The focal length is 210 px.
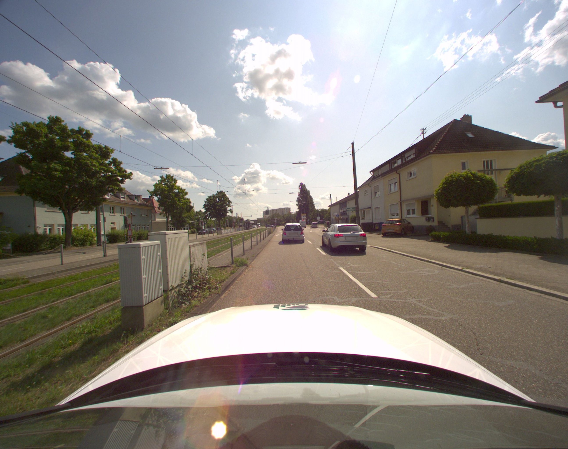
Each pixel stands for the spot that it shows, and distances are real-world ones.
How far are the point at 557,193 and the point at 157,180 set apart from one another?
46308 mm

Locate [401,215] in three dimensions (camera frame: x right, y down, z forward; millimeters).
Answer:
(12219, -821, 22891)

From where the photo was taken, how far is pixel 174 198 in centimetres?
4027

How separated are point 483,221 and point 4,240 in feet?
109

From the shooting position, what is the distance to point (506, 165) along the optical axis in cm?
1792

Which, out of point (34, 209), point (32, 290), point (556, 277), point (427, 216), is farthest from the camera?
point (34, 209)

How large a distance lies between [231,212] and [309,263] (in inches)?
2679

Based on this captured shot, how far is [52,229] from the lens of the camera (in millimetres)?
24823

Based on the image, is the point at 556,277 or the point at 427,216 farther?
the point at 427,216

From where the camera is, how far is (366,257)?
9270mm

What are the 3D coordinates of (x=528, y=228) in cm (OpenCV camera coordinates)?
(1240, 29, 1095)

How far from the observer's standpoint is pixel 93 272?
813 centimetres

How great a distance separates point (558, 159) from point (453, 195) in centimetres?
405

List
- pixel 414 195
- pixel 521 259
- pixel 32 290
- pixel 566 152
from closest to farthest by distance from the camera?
pixel 32 290 < pixel 521 259 < pixel 566 152 < pixel 414 195

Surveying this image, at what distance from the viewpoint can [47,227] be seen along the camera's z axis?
953 inches

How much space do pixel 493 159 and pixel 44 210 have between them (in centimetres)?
4521

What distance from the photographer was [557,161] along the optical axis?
24.3 feet

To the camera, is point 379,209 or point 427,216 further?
point 379,209

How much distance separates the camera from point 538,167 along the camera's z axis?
775cm

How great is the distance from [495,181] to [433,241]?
4.27 meters

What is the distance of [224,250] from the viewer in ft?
44.0

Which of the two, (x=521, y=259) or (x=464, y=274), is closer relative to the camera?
(x=464, y=274)

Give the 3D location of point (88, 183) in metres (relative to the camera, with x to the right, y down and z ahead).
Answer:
(-18.58, -3.63, 19.81)
